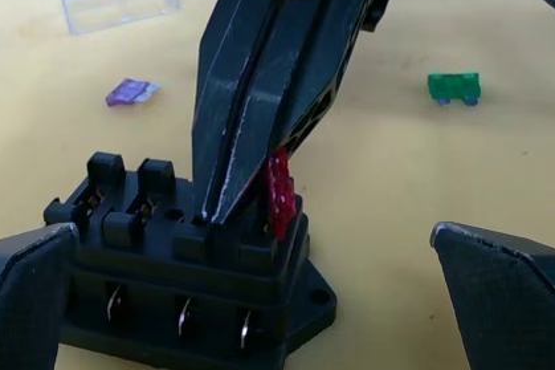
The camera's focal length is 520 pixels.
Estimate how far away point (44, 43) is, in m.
0.30
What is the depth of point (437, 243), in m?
0.10
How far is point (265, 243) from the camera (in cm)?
11.4
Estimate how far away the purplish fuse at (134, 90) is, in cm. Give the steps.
True span ≈ 2.2 cm
Opposite edges: (111, 93), (158, 89)
Span in pixels = √((158 − 111)² + (93 − 89)²) = 47 px
Depth = focal length × true span ÷ span in pixels = 520 × 2.2 ÷ 47 = 24.3 cm
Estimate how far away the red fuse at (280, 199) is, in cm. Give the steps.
True span ≈ 2.1 cm
Opposite edges: (278, 149), (283, 239)
Span in pixels = √((283 − 278)² + (239 − 149)²) = 90 px
Depth = focal length × true span ÷ span in pixels = 520 × 2.1 ÷ 90 = 12.1 cm
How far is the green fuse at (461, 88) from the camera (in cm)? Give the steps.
True span ≈ 2.0 cm
Opposite edges: (428, 88), (481, 88)
Span in pixels = 481 − 428 = 53 px
Depth = focal length × true span ÷ span in pixels = 520 × 2.0 ÷ 53 = 19.6 cm
